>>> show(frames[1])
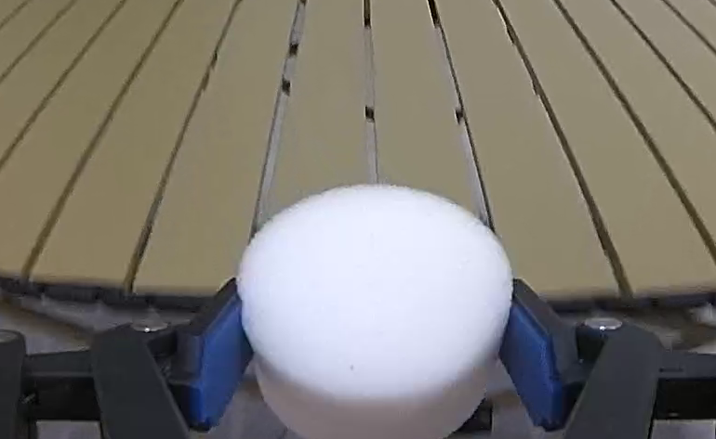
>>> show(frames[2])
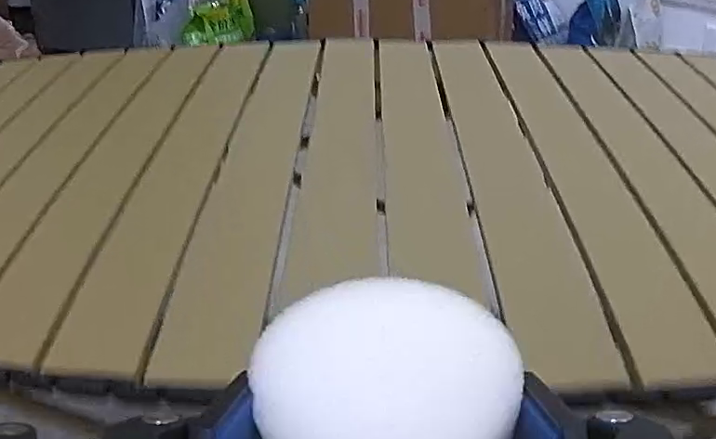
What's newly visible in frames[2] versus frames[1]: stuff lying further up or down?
up
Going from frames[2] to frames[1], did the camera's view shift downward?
yes
